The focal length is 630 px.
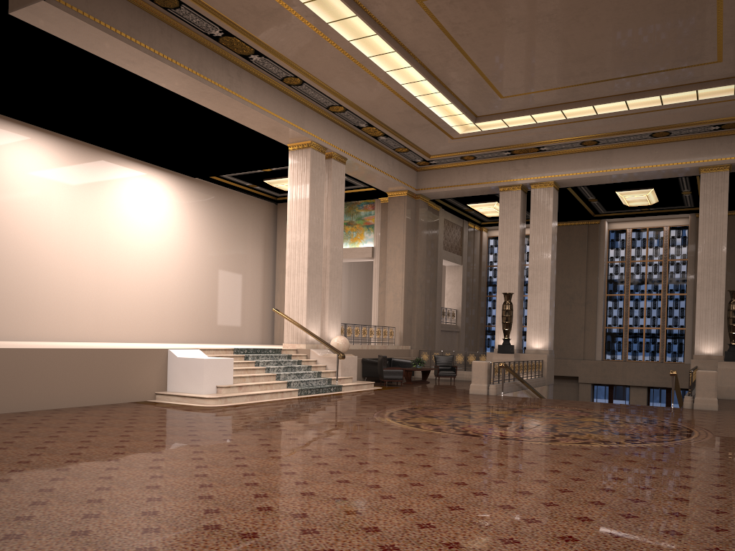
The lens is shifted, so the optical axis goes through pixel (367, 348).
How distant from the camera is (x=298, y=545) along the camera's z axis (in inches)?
148

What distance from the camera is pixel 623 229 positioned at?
25.6 meters

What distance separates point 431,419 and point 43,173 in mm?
12245

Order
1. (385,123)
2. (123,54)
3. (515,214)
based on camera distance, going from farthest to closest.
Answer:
1. (515,214)
2. (385,123)
3. (123,54)

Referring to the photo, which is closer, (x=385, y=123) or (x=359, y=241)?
(x=385, y=123)

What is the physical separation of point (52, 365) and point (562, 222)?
70.1 ft

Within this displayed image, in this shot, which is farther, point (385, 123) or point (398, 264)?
point (398, 264)

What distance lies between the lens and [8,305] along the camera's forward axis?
50.2 ft

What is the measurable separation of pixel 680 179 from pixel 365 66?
442 inches

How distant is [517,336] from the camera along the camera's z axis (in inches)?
801

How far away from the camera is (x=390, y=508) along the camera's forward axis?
183 inches

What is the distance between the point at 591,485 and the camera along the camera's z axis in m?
5.61

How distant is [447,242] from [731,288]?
10.5 metres

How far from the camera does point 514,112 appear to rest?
1685cm

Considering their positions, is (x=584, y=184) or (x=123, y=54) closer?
(x=123, y=54)

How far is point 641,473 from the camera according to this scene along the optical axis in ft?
20.4

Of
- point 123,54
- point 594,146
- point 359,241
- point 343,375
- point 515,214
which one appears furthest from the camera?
point 359,241

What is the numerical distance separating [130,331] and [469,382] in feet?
34.2

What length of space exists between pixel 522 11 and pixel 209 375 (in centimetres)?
895

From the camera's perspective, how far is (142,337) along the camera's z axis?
18.9 metres

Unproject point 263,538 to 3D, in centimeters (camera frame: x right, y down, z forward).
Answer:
(-64, 117, 387)

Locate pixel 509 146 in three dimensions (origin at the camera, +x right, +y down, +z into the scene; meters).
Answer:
(4.36, -6.16, 19.33)

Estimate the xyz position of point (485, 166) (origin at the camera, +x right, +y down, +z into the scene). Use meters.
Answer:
(3.85, -5.91, 20.61)
